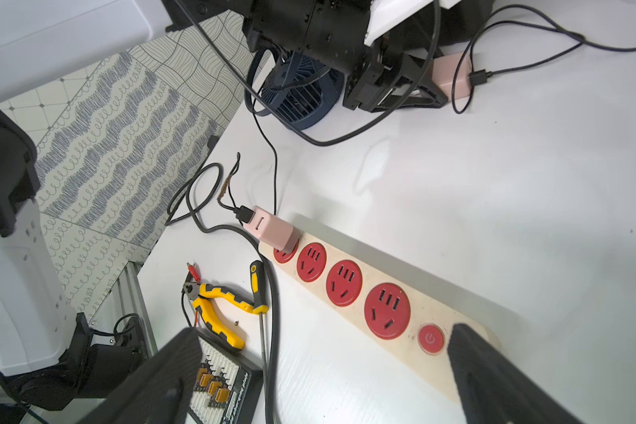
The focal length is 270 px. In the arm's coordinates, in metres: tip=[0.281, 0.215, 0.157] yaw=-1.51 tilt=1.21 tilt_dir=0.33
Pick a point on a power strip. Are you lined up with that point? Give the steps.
Power strip: pixel (401, 317)
Where the gripper would land if lowered straight down: (431, 376)
Gap right in the image ≈ -0.012 m
Gap up in the image ≈ 0.034 m
Image right, in the arm's axes = (cos(yaw), sin(yaw)) = (cos(-1.51), sin(-1.51)) = (0.061, -0.998)
Image up, in the arm's axes = (-sin(yaw), cos(yaw)) = (0.998, 0.061)
Move = gap right × image right + gap up × image up = -0.012 × (0.061, -0.998) + 0.034 × (0.998, 0.061) = (0.033, 0.014) m
Target = tip + move = (0.281, 0.215) + (0.033, 0.014) = (0.314, 0.229) m
Length of the move = √(0.033² + 0.014²) = 0.036 m
Lined up (within 0.02 m)? 0.036 ≥ 0.02, so no
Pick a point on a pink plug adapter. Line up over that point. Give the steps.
Pink plug adapter: pixel (274, 230)
Where the gripper would land if lowered straight down: (431, 376)
Gap right in the image ≈ -0.115 m
Gap up in the image ≈ 0.116 m
Image right, in the arm's axes = (cos(yaw), sin(yaw)) = (cos(-1.51), sin(-1.51)) = (0.061, -0.998)
Image up, in the arm's axes = (-sin(yaw), cos(yaw)) = (0.998, 0.061)
Move = gap right × image right + gap up × image up = -0.115 × (0.061, -0.998) + 0.116 × (0.998, 0.061) = (0.109, 0.122) m
Target = tip + move = (0.281, 0.215) + (0.109, 0.122) = (0.390, 0.337) m
Length of the move = √(0.109² + 0.122²) = 0.164 m
Lined up before moving (within 0.02 m)? 0.164 ≥ 0.02, so no
